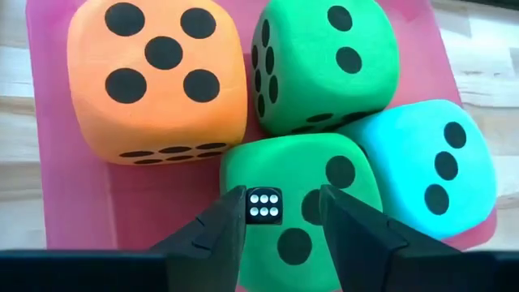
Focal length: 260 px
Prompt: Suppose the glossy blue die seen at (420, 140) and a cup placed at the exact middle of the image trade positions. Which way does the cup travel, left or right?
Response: right

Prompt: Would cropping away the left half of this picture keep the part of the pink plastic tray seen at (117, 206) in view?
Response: no

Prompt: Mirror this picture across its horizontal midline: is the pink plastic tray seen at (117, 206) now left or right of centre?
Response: left

